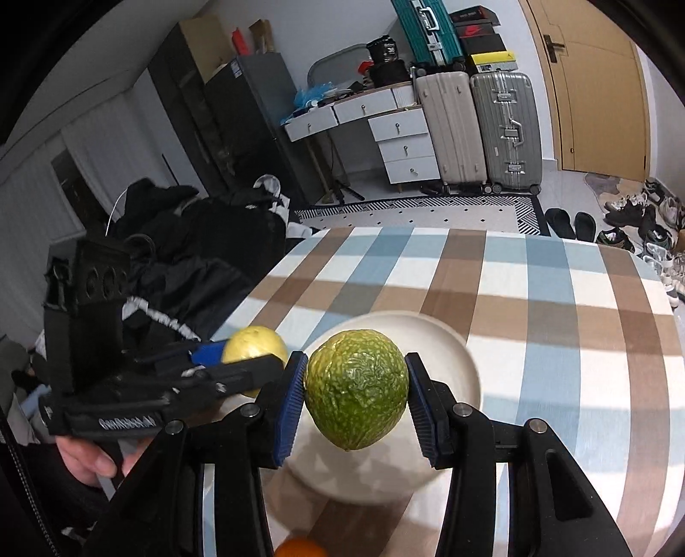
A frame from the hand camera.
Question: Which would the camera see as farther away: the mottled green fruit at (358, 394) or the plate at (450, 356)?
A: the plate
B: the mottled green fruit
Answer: A

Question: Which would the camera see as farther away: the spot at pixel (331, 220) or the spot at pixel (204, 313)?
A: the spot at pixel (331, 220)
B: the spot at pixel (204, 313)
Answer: A

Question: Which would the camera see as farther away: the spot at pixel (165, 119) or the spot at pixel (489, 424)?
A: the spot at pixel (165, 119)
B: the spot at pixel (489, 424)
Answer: A

